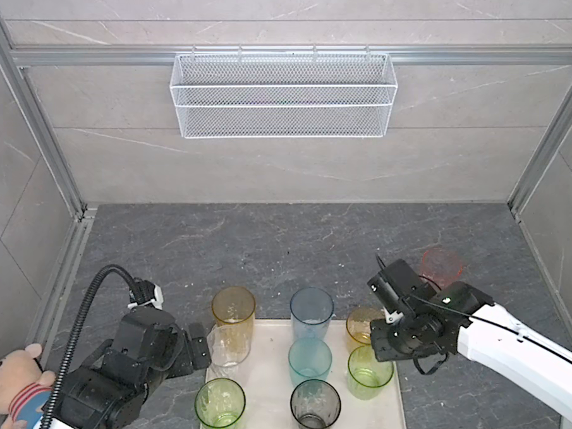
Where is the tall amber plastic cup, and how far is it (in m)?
(233, 324), 0.860 m
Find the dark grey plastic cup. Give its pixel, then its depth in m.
(316, 405), 0.719 m
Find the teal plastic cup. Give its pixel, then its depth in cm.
(308, 357), 91.7 cm
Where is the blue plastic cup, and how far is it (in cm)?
(313, 306), 90.3 cm
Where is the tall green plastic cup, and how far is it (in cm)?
(220, 410), 85.1 cm
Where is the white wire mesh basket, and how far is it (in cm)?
(233, 103), 90.0 cm
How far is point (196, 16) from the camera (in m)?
0.894
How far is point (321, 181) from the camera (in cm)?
121.4
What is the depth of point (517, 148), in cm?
114.0
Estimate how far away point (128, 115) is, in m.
1.063
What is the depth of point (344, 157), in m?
1.168
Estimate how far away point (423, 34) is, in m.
0.924
